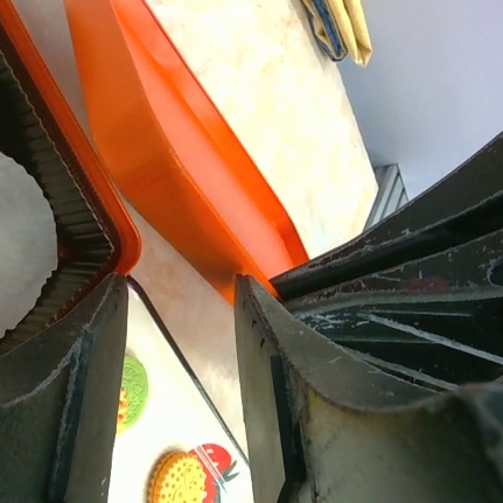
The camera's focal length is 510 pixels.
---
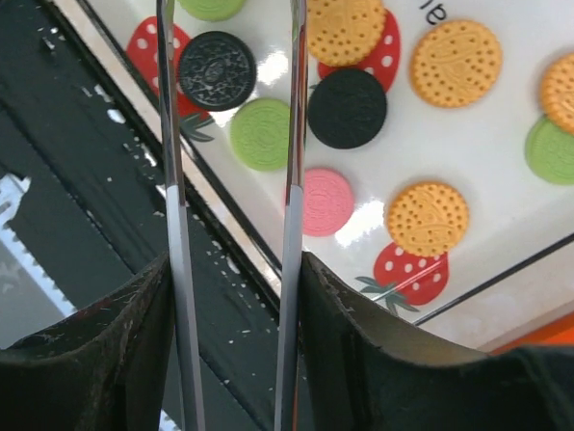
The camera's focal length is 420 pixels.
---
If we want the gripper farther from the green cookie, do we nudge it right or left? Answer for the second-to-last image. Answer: right
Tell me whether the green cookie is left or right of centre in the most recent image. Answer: right
